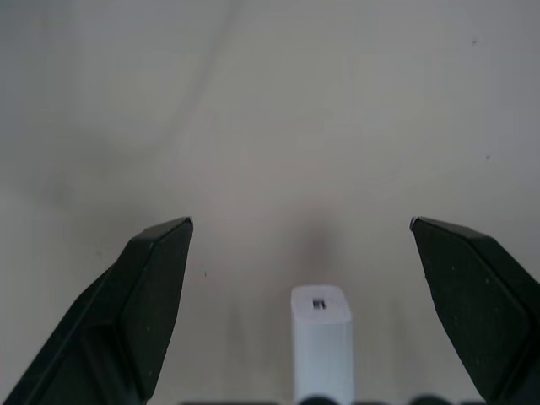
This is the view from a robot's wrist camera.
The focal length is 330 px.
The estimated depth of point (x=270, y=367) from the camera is 15 centimeters.
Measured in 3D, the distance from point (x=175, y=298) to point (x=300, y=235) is 7 centimeters.
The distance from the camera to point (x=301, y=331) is 12 centimeters.
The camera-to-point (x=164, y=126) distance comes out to 15 centimeters.
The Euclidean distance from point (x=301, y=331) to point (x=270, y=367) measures 4 centimeters.
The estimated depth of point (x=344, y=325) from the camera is 12 centimeters.
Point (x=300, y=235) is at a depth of 15 centimeters.
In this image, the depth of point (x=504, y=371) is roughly 6 centimeters.
